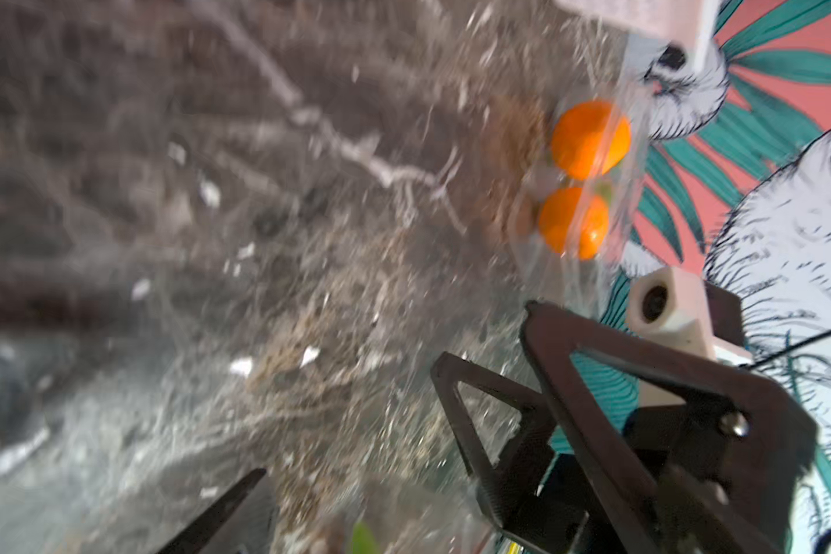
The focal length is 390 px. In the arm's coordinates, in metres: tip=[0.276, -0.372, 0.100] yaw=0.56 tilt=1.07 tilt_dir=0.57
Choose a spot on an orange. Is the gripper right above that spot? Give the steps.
Orange: at (582, 124)
Spot straight below the gripper: (243, 372)
Error right in the picture ≈ 0.275 m
Error up in the picture ≈ 0.045 m
Picture right, in the arm's axes = (cos(yaw), sin(yaw)) = (cos(0.56), sin(0.56)) = (0.847, 0.531)
Picture up, in the arm's axes = (-sin(yaw), cos(yaw)) = (-0.531, 0.847)
Move = error right * picture right + error up * picture up = 0.275 * (0.847, 0.531) + 0.045 * (-0.531, 0.847) = (0.209, 0.184) m
Target = tip + move = (0.276, -0.372) + (0.209, 0.184) = (0.485, -0.188) m
Length of the move = sqrt(0.209^2 + 0.184^2) = 0.278 m
Lined up (within 0.02 m)? 0.278 >= 0.02, so no
